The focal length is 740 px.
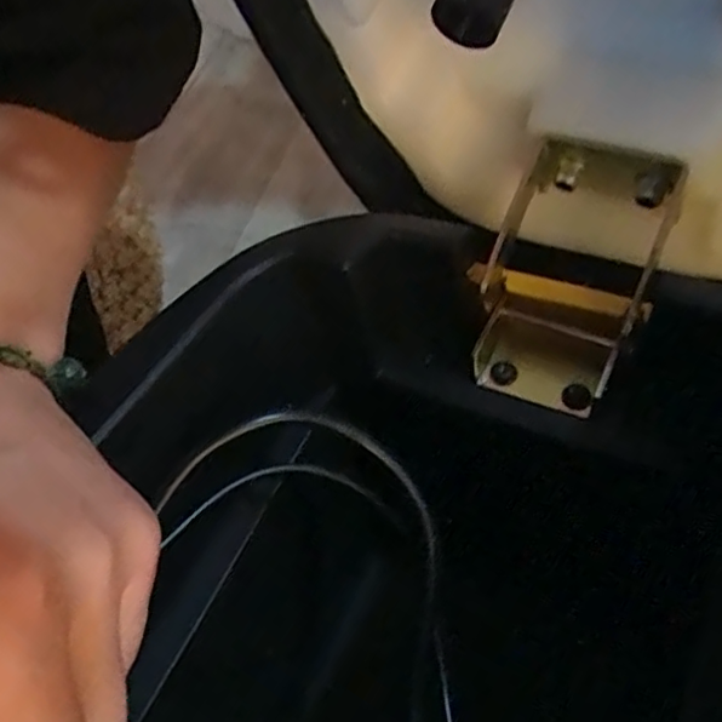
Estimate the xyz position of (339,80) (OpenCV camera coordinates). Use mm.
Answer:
(-9, -114, 299)

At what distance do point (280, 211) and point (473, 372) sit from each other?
761mm

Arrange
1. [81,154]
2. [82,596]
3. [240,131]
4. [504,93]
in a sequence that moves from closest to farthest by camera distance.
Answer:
[82,596]
[81,154]
[504,93]
[240,131]

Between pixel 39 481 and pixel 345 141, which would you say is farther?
pixel 345 141

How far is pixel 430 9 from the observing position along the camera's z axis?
0.828 ft

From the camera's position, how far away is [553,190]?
303 millimetres

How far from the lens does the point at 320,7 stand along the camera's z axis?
0.266 m

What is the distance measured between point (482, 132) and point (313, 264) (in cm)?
9.0

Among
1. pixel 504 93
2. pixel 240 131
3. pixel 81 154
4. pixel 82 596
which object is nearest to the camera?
pixel 82 596

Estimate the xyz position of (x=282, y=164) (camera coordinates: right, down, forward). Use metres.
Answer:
(-0.107, -0.269, 1.006)

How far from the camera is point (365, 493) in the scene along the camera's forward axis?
25.9cm

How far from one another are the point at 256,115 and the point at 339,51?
2.579 ft

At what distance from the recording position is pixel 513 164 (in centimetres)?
30.0

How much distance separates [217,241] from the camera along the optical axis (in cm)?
103.6

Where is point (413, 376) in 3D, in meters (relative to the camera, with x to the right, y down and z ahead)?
(0.020, 0.006, 0.286)

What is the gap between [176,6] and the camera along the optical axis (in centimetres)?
25.9

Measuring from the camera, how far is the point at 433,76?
0.930 feet

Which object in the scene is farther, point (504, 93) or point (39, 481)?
point (504, 93)

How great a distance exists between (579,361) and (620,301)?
2.9cm

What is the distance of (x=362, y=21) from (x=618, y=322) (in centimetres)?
14.3

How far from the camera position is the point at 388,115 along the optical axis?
0.308 metres

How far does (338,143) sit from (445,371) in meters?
0.109
